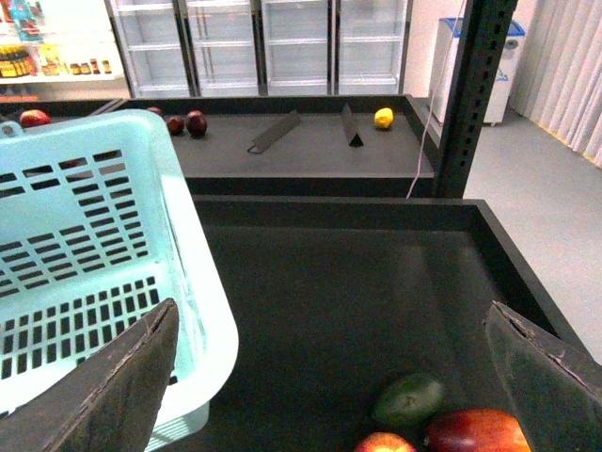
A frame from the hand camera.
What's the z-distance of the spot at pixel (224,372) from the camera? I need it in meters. 0.186m
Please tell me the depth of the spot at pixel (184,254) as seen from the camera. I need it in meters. 0.230m
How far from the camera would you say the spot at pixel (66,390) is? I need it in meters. 0.066m
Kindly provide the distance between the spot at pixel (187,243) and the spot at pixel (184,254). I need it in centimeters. 0.9cm
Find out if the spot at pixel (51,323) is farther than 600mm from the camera no
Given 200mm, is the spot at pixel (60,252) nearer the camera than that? no
